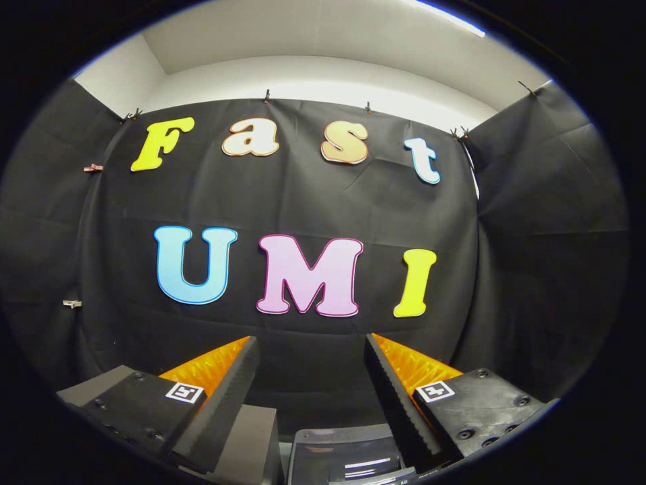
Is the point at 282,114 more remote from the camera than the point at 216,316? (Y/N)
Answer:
Y.
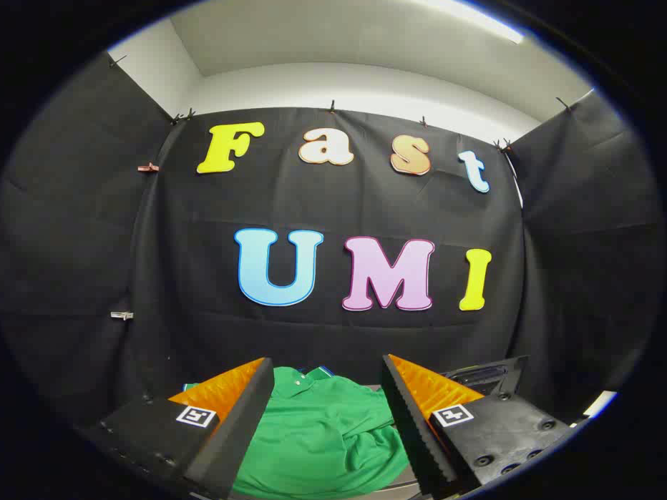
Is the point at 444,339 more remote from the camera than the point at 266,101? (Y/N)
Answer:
N.
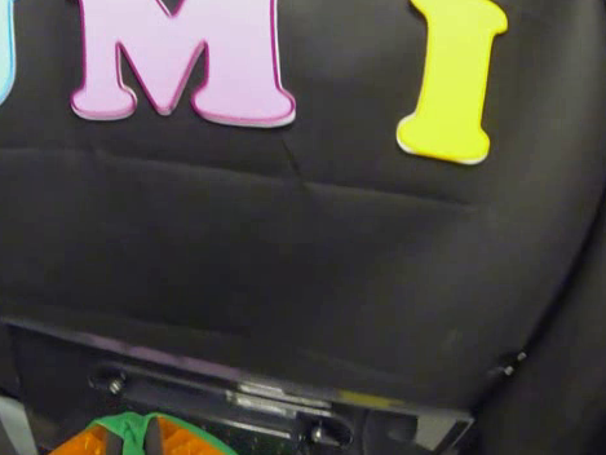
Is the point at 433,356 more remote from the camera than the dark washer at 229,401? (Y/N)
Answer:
Y.
